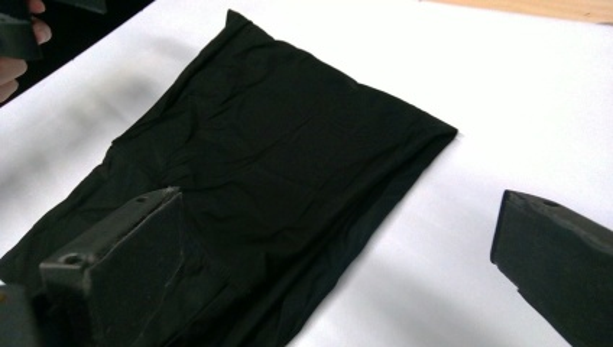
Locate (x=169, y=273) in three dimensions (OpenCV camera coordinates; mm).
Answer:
(-34, 25, 77)

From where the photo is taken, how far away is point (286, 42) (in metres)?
0.304

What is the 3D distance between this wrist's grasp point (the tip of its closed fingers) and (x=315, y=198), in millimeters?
85

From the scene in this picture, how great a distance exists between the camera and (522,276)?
0.073 metres

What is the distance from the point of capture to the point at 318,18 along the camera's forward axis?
332 mm

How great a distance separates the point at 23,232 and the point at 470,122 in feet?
1.199

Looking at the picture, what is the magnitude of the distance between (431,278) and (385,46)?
7.93 inches

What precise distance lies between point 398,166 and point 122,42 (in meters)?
0.437

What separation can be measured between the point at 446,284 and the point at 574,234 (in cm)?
10.4

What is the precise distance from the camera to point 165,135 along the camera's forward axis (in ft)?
0.926

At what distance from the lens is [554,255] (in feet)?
0.215

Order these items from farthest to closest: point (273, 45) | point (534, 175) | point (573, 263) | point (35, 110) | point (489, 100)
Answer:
point (35, 110) → point (273, 45) → point (489, 100) → point (534, 175) → point (573, 263)

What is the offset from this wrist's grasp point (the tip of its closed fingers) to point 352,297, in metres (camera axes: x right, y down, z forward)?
(0.015, 0.058, 0.051)

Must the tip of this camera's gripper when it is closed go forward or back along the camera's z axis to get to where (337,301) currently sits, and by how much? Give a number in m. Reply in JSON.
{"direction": "forward", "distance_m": 0.052}

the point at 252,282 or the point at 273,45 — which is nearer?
the point at 252,282

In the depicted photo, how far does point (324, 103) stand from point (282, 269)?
127 millimetres

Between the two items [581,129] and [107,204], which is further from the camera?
[107,204]

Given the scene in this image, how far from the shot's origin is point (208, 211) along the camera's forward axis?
0.214m

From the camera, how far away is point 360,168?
197 mm

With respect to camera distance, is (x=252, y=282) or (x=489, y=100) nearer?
(x=252, y=282)

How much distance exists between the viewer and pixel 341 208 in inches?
7.33

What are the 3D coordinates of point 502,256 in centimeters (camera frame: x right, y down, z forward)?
(4.9, 2.1, 7.9)

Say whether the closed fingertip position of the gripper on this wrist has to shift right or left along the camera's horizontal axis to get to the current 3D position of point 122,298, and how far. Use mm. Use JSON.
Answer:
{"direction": "left", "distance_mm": 45}

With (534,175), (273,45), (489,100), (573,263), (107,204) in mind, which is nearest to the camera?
(573,263)

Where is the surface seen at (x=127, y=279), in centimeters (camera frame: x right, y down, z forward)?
(-3.6, 2.1, 6.3)

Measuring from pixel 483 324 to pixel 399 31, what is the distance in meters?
0.242

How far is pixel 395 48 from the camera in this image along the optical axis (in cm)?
27.0
